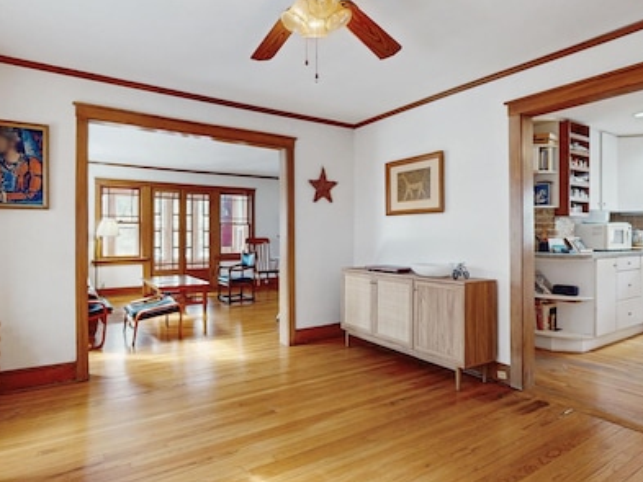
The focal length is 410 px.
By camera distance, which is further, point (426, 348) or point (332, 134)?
point (332, 134)

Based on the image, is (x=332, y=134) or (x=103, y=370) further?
(x=332, y=134)

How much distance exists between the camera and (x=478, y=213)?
358cm

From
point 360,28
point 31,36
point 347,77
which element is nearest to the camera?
point 360,28

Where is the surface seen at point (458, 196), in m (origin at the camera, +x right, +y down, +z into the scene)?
(1.20, -0.40, 3.74)

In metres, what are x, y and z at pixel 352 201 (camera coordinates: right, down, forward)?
(0.35, -0.48, 4.96)

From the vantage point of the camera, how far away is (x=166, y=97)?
357 cm

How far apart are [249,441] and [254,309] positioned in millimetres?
4049

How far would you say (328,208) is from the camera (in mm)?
4744

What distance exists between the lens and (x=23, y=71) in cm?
290

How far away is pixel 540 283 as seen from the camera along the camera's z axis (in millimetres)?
4582

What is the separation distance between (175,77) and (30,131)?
1193 mm

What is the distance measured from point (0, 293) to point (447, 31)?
3.62m

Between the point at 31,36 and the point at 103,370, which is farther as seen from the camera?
the point at 103,370

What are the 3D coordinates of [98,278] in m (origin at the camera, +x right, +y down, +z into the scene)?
(-4.14, 0.70, 7.25)

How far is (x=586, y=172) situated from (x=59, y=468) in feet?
18.6

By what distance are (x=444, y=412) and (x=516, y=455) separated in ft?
1.89

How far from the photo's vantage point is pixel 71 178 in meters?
3.11

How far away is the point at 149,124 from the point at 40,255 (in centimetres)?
140

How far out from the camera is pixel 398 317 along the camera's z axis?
3764 mm

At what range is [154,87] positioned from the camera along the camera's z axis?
346cm

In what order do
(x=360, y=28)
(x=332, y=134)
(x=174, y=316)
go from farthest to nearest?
(x=174, y=316)
(x=332, y=134)
(x=360, y=28)

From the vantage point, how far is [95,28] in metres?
2.45
